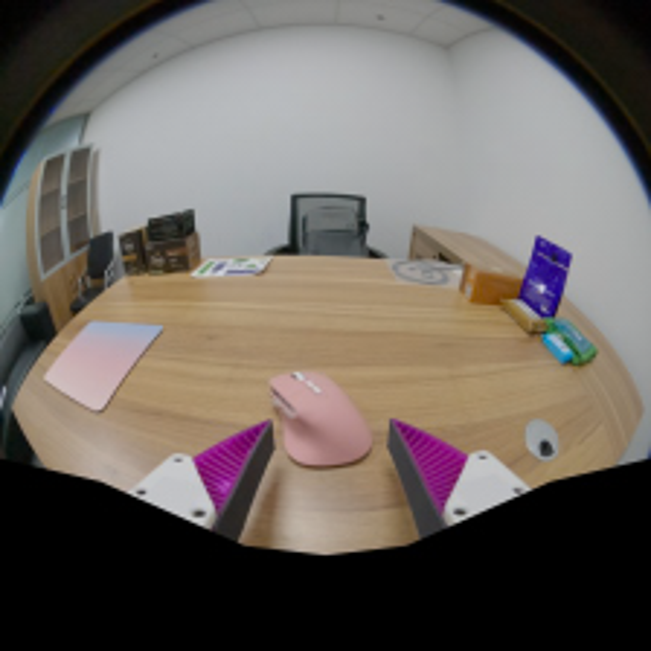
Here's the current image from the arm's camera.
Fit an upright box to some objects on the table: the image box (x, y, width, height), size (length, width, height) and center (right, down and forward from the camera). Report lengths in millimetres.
pink computer mouse: [270, 372, 102, 93], [101, 75, 37], [-7, 87, 234] mm

